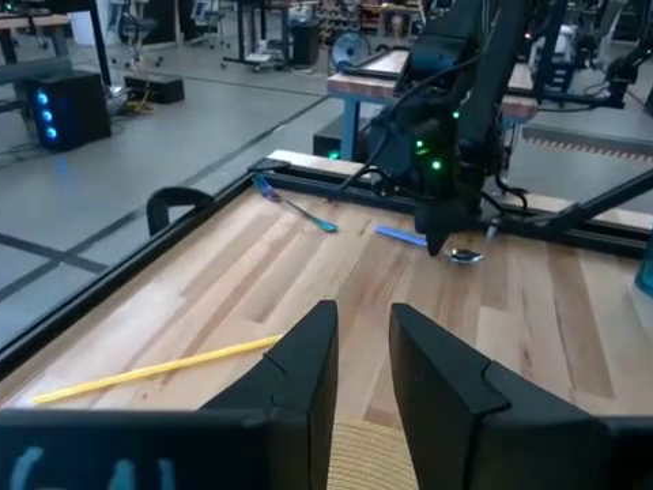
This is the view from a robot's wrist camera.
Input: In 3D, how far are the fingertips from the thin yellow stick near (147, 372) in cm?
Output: 42.3
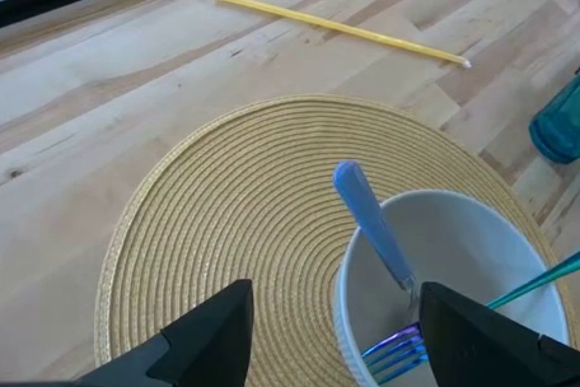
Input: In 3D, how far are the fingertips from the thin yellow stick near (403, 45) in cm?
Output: 44.8
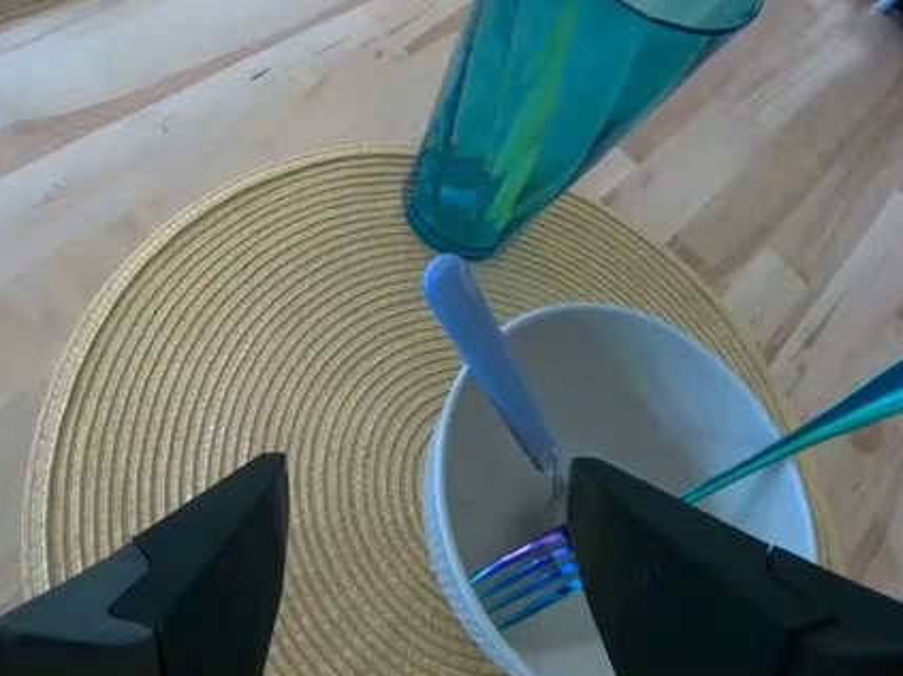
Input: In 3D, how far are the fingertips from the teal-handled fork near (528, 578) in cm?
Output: 20.9
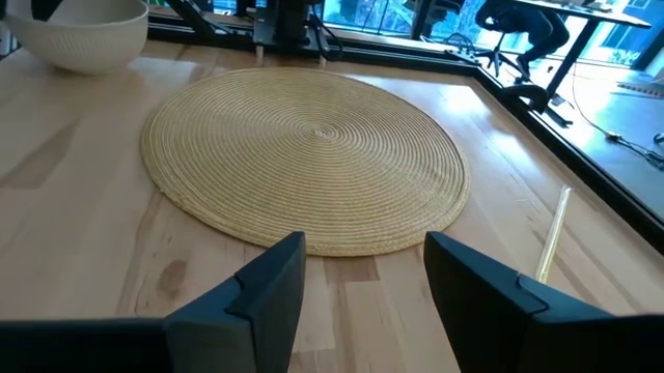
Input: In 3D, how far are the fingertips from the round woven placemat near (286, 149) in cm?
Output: 25.8
